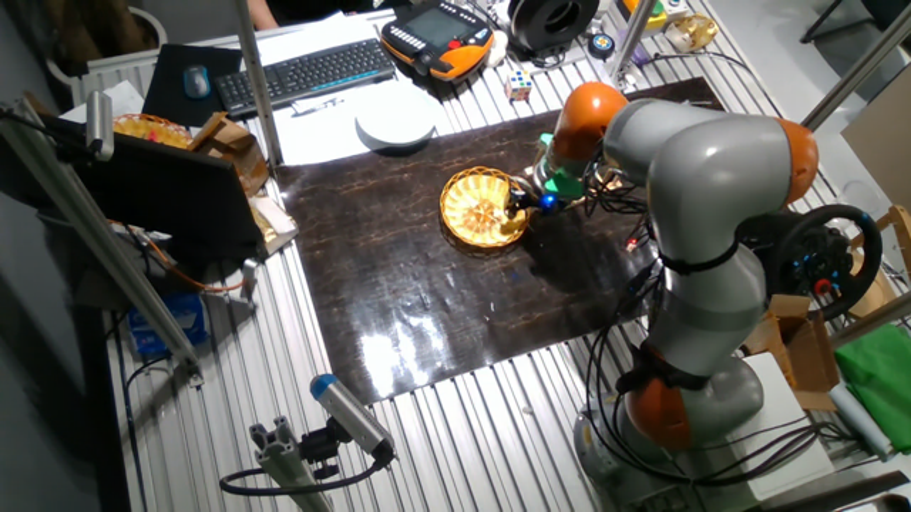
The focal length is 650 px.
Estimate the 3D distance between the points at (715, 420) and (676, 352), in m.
0.126
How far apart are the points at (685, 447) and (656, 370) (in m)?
0.131
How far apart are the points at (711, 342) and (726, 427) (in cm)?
15.6
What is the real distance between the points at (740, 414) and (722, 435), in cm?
4.4
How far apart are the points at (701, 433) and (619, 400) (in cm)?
12.5
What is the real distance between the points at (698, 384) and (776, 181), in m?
0.312
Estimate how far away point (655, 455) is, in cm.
99.6
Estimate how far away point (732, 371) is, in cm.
99.3
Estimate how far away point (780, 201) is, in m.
0.803
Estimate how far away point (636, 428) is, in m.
0.982
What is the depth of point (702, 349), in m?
0.905
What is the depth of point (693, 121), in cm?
92.0
